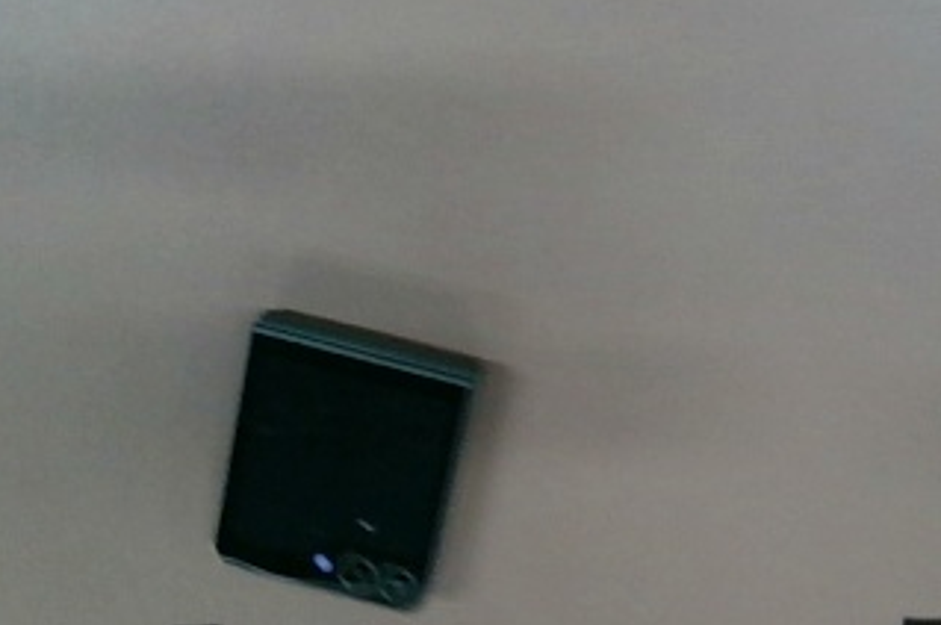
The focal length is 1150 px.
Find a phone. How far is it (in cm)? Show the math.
Position in the image: (346, 461)
Edges: (307, 582), (374, 332)
Size in the image = sqrt((374 - 307)**2 + (582 - 332)**2) = 259 px
Real size ~ 8.6 cm
Depth = focal length * real size / size in the image = 1150 * 8.6 / 259 = 38.2 cm
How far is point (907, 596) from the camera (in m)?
0.36
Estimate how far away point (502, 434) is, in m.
0.36
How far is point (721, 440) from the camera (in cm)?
35.9
